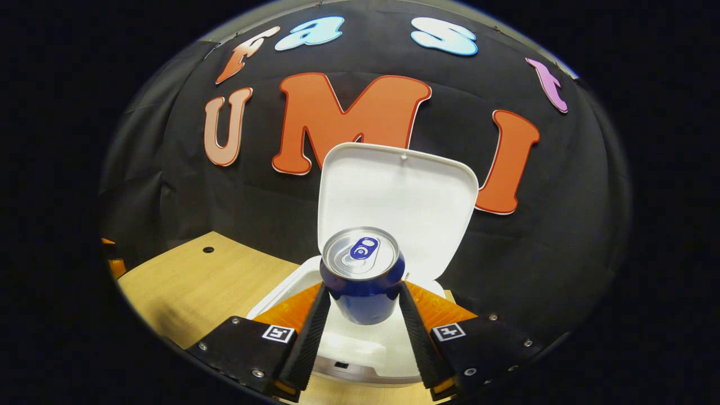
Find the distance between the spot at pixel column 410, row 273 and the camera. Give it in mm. Maybe 209mm.
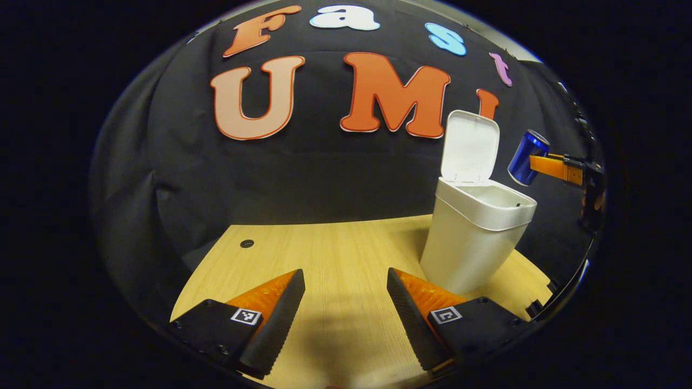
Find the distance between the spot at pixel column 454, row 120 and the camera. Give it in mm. Maybe 299mm.
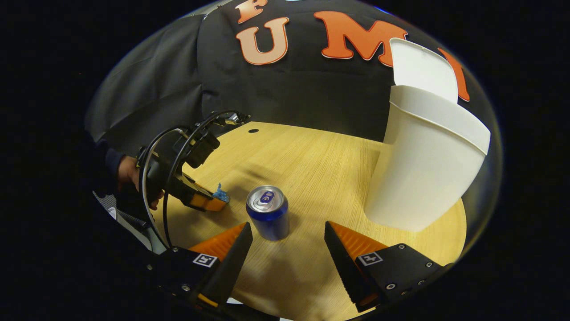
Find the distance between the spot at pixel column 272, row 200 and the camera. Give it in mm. Maybe 179mm.
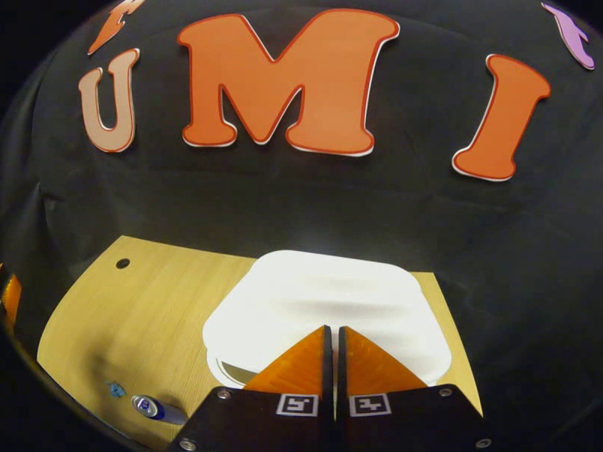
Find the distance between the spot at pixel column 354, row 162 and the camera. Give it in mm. Maybe 364mm.
